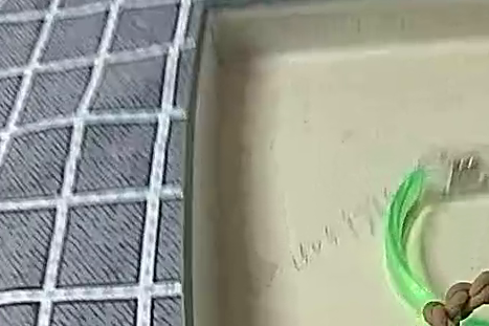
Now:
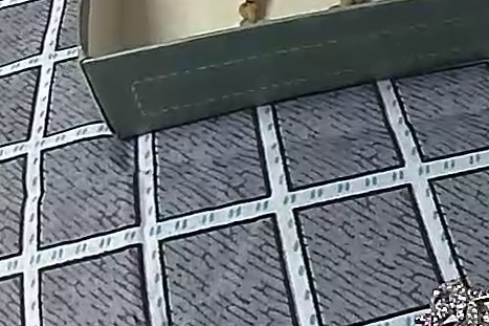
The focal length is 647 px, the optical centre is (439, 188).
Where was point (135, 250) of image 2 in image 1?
out of view
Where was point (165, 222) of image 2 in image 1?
out of view
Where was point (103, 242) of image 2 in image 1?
out of view
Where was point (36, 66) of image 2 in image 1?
out of view
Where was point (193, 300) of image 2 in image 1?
out of view
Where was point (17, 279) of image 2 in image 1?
out of view
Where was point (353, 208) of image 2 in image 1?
out of view
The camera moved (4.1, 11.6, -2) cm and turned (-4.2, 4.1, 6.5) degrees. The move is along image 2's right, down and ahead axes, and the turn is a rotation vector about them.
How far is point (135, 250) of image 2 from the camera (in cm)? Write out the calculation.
In image 1: out of view, so can't triangulate
Estimated depth ~ 16.6 cm
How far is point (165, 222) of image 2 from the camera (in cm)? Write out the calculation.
In image 1: out of view, so can't triangulate
Estimated depth ~ 17.1 cm
